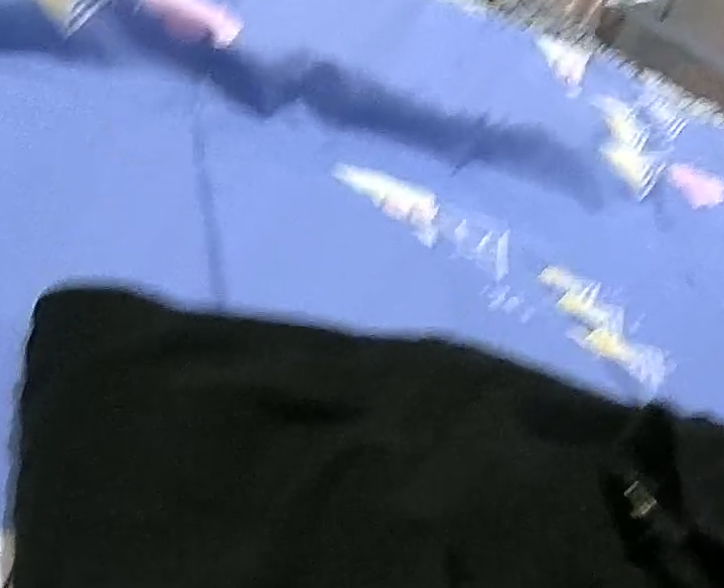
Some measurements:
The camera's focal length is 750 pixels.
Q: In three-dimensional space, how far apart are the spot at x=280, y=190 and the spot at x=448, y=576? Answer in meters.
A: Somewhere around 0.326 m.
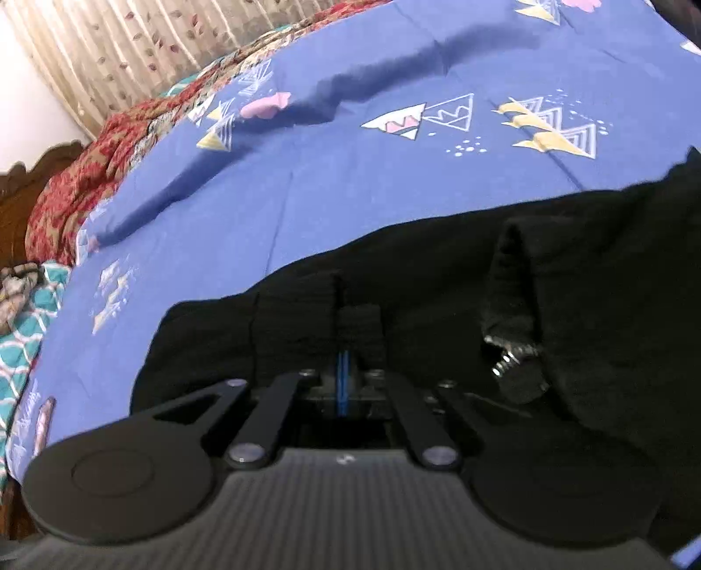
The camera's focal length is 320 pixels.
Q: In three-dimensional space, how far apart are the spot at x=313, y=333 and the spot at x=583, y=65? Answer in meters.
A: Somewhere around 0.451 m.
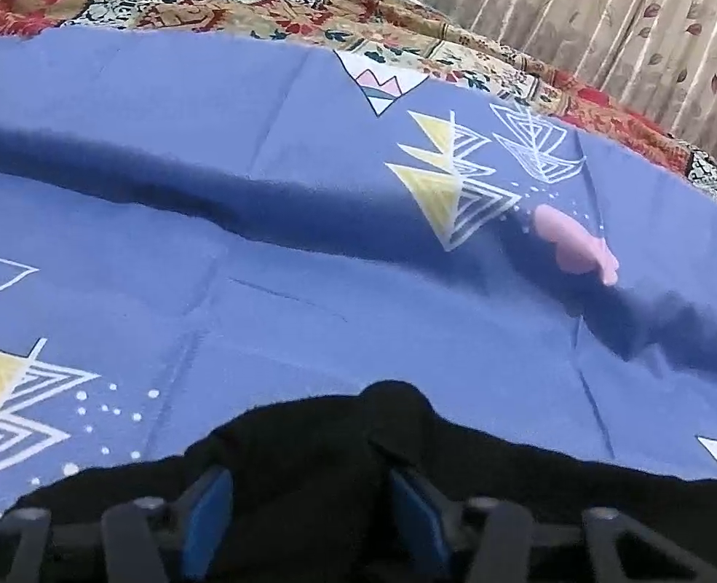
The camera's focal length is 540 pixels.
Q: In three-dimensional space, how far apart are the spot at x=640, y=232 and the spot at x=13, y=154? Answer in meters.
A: Somewhere around 0.496 m.
